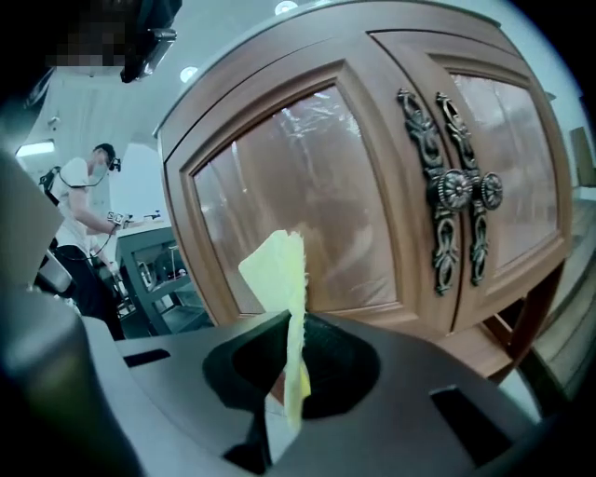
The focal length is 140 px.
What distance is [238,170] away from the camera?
0.361 ft

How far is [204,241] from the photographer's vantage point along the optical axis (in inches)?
5.56

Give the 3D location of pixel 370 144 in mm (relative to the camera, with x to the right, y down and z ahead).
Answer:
(46, -61, 74)

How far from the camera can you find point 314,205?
0.10 meters

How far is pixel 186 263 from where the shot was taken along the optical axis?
15.8 centimetres

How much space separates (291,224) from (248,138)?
3.28 inches

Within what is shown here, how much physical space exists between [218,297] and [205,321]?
879 mm

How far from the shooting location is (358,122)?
7.2 centimetres

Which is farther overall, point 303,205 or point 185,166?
point 185,166

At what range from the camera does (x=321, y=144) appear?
0.09 meters

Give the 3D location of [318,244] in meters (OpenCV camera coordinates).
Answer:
(0.016, 0.003, 0.103)

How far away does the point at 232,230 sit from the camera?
12.8 centimetres

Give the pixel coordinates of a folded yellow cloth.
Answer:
(278, 279)

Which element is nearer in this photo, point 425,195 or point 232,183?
point 425,195

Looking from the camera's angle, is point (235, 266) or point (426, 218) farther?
point (235, 266)

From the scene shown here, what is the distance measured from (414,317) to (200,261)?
22.0 centimetres

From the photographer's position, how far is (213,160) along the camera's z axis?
11.8 centimetres

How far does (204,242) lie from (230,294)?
6.6 cm
